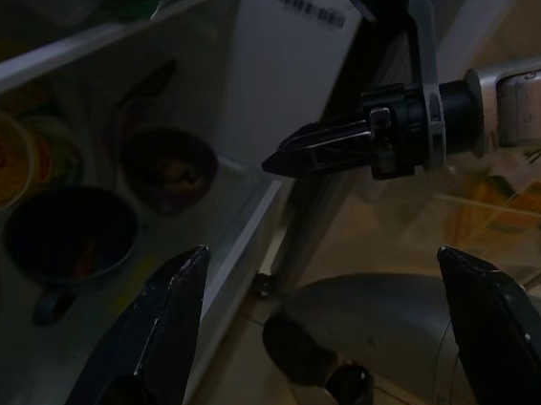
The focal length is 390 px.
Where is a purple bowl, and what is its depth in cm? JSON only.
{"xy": [169, 165], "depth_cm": 42.5}
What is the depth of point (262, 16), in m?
0.41
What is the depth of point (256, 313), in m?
0.84
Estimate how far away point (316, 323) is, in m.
0.41
